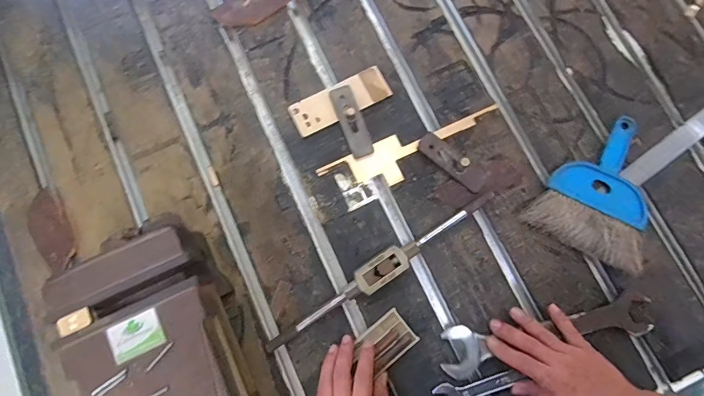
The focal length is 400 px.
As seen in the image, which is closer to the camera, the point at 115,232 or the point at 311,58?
the point at 115,232

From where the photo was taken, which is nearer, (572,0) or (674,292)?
(674,292)

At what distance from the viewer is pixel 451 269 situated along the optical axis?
0.50 metres

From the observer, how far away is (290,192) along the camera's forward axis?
52.7 cm

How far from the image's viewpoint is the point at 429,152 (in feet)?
1.70

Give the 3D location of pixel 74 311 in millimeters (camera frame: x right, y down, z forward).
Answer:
(-276, 113, 400)

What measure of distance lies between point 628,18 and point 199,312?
672mm

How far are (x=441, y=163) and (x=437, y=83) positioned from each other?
0.380ft

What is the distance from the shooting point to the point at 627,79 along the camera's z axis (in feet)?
1.79

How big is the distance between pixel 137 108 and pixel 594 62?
628 mm

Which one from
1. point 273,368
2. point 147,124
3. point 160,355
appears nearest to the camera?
point 160,355

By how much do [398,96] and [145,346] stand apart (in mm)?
414

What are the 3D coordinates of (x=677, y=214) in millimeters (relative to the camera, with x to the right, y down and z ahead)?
(416, 20, 516)

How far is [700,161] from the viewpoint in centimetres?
53.0

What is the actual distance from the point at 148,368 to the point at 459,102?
18.78 inches

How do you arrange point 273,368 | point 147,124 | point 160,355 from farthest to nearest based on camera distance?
1. point 147,124
2. point 273,368
3. point 160,355

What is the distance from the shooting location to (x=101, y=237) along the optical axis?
1.672 feet

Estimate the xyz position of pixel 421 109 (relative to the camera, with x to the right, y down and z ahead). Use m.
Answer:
(0.095, -0.121, 0.549)

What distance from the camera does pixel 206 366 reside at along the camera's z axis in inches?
15.20

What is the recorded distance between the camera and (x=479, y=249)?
509 millimetres

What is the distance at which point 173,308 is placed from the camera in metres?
0.40

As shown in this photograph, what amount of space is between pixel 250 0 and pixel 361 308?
450 mm
